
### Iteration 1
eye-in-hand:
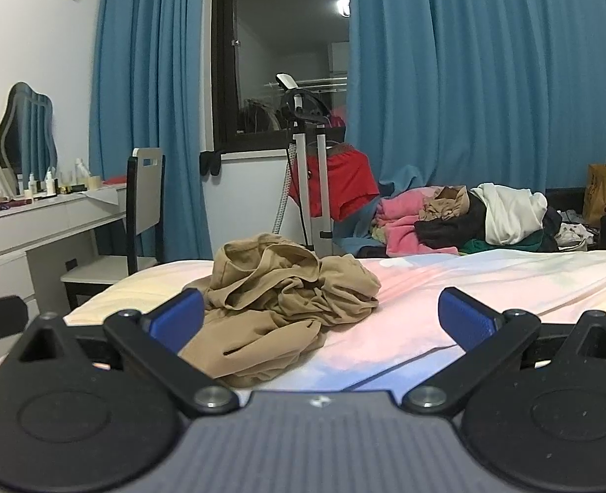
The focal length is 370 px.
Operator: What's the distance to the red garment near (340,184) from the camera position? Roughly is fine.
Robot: About 1.4 m.
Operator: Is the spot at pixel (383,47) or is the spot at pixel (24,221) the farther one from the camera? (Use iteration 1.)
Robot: the spot at pixel (383,47)

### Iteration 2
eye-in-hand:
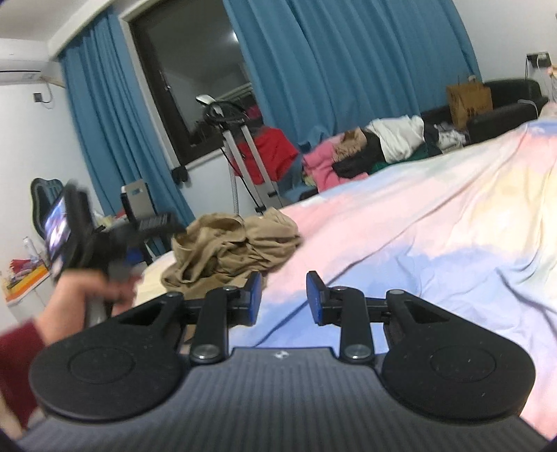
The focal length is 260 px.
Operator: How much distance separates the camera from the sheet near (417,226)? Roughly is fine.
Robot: Approximately 0.4 m.
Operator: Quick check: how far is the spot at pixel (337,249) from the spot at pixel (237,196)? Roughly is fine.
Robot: Estimated: 1.4 m.
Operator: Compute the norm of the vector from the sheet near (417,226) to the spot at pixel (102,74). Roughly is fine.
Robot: About 2.2 m apart.
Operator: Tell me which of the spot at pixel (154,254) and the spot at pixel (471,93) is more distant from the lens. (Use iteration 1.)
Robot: Probably the spot at pixel (154,254).
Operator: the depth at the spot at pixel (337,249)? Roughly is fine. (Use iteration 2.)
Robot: It's about 0.4 m away.

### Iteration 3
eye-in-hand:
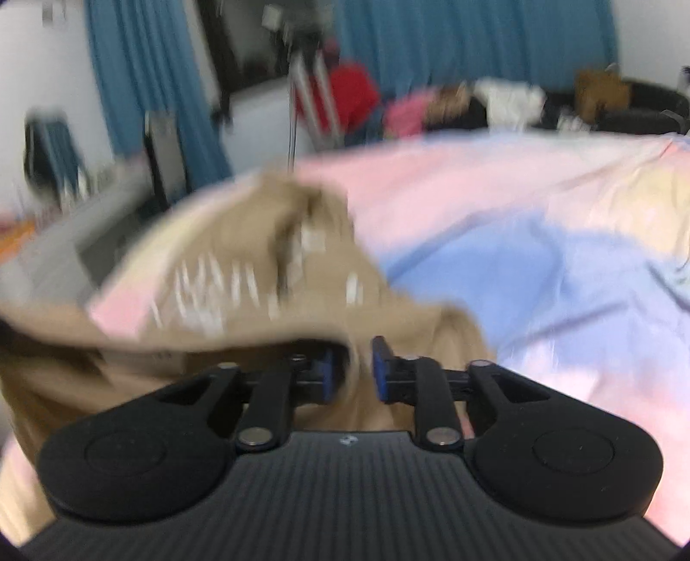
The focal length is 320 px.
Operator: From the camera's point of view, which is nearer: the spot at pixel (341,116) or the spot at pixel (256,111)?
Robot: That's the spot at pixel (341,116).
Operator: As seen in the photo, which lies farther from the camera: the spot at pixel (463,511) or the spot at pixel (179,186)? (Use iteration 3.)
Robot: That would be the spot at pixel (179,186).

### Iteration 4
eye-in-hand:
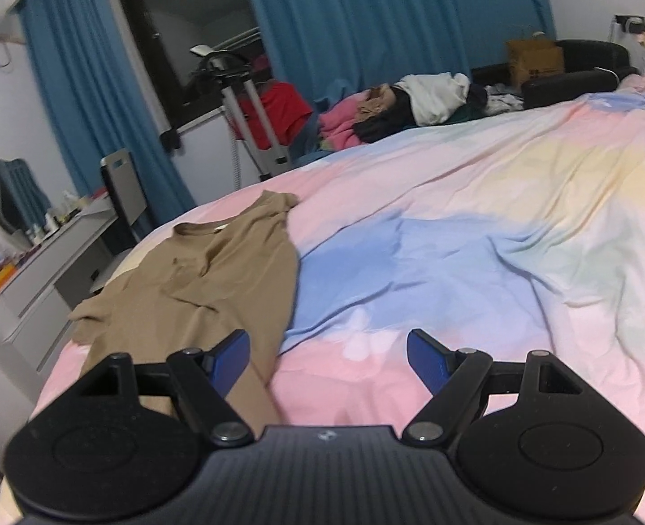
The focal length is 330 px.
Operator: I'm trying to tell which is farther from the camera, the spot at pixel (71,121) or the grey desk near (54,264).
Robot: The spot at pixel (71,121) is further away.
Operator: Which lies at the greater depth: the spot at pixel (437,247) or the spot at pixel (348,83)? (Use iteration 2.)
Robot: The spot at pixel (348,83), by depth.
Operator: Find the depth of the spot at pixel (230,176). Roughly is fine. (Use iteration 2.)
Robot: About 1.7 m from the camera.
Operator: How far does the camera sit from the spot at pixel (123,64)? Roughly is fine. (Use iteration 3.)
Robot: Around 1.2 m.
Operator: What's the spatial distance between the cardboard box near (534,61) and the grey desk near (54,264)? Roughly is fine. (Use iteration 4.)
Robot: It's about 2.4 m.
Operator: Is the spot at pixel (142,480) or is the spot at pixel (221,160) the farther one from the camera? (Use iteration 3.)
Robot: Farther: the spot at pixel (221,160)
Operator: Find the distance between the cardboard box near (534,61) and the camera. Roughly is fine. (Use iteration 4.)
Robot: It's 1.1 m away.
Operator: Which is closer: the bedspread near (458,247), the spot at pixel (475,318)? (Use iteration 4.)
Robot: That's the spot at pixel (475,318).
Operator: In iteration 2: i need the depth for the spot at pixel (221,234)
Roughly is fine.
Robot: Around 0.4 m.
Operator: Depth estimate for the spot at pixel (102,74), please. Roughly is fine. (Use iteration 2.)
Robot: I'd estimate 1.4 m.
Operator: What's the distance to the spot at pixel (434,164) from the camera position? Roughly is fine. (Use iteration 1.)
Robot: 1.6 m, roughly.
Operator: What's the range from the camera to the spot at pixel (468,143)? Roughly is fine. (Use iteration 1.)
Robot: 1.5 m.
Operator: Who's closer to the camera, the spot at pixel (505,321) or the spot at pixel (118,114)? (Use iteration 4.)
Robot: That would be the spot at pixel (505,321).
